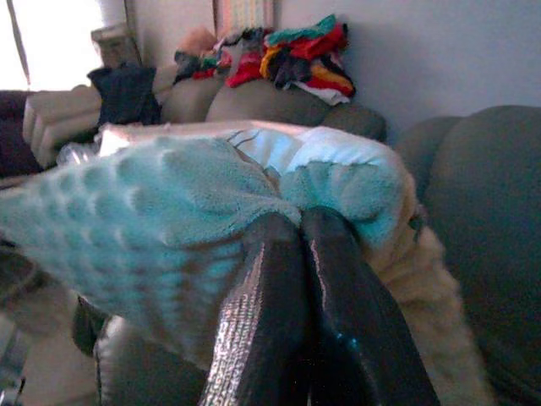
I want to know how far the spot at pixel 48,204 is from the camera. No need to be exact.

5 in

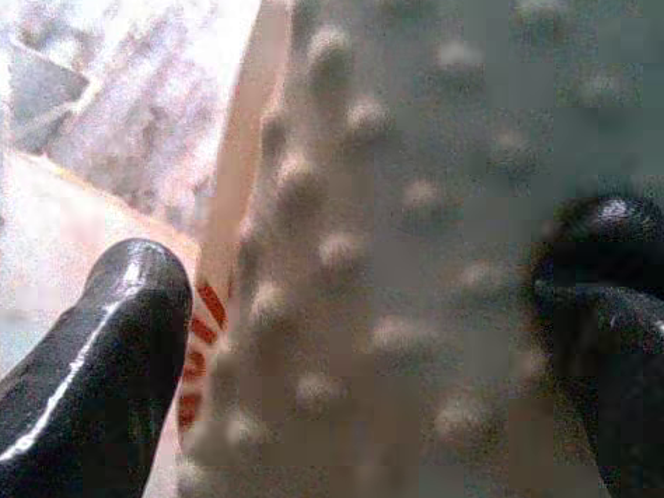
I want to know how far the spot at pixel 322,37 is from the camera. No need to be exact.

4 in

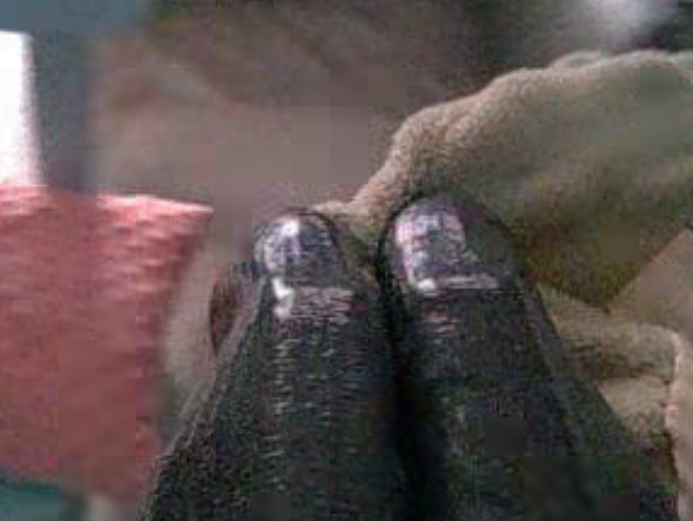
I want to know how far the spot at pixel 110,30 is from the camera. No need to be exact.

27 in

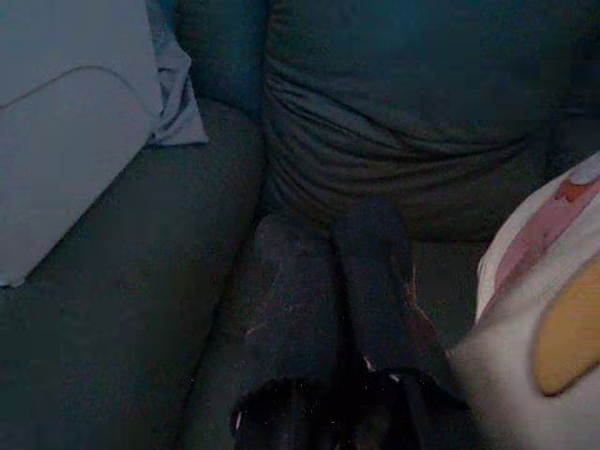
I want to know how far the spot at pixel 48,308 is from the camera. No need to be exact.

12 in

